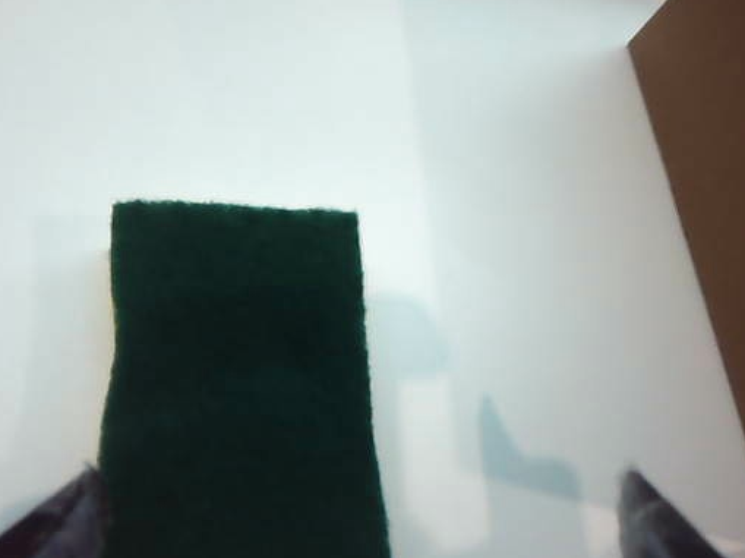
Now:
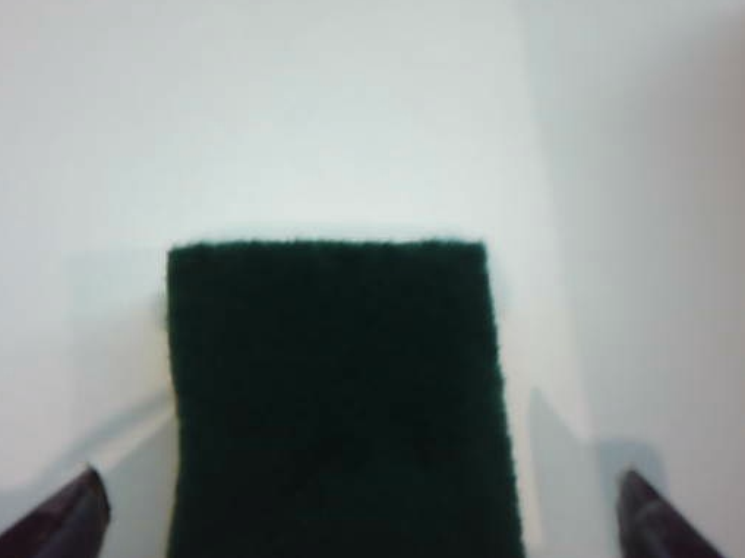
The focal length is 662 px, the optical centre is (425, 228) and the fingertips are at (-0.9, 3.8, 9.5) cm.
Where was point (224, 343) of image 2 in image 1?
[151, 268]
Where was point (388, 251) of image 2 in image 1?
[282, 214]
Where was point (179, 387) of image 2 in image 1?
[117, 301]
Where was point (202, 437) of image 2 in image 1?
[133, 339]
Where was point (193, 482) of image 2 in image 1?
[125, 370]
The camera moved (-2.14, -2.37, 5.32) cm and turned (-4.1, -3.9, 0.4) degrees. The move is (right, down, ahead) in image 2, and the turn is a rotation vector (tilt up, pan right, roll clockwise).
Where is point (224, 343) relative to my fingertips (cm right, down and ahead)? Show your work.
Match in image 1: (151, 268)
Lens distortion: small
Corrected for the turn = (151, 268) rotated by (4.1, 3.9, -0.4) degrees = (203, 222)
Shift in y = 222 - 343 = -121 px
Pixels from centre = 222 - 228 = -6 px
Depth = (focal length * move down - pixels from centre * move ahead) / shift = (662 * (-2.37) - (-6) * 5.32) / (-121) = (-1568.94 - (-31.92)) / (-121) = -1537.02 / (-121) = 12.7 cm
Right of the camera = (x - centre x) * depth / focal length = (224 - 425) * 12.7 / 662 = -3.9 cm
Down from the camera = (y - centre y) * depth / focal length = (343 - 228) * 12.7 / 662 = 2.2 cm
From the fingertips = (right, down, depth) - fingertips = (-3.9, 2.2, 12.7) - (-0.9, 3.8, 9.5) = (-3.0, -1.6, 3.2) cm
Between the fingers? no
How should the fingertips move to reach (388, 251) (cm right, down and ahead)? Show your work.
Match in image 1: (282, 214)
Lens distortion: small
Corrected for the turn = (282, 214) rotated by (4.1, 3.9, -0.4) degrees = (328, 168)
Shift in y = 168 - 251 = -83 px
Pixels from centre = 168 - 228 = -60 px
Depth = (focal length * move down - pixels from centre * move ahead) / shift = (662 * (-2.37) - (-60) * 5.32) / (-83) = (-1568.94 - (-319.2)) / (-83) = -1249.74 / (-83) = 15.1 cm
Right of the camera = (x - centre x) * depth / focal length = (388 - 425) * 15.1 / 662 = -0.8 cm
Down from the camera = (y - centre y) * depth / focal length = (251 - 228) * 15.1 / 662 = 0.5 cm
From the fingertips = (right, down, depth) - fingertips = (-0.8, 0.5, 15.1) - (-0.9, 3.8, 9.5) = (0.1, -3.3, 5.6) cm
Between the fingers? no
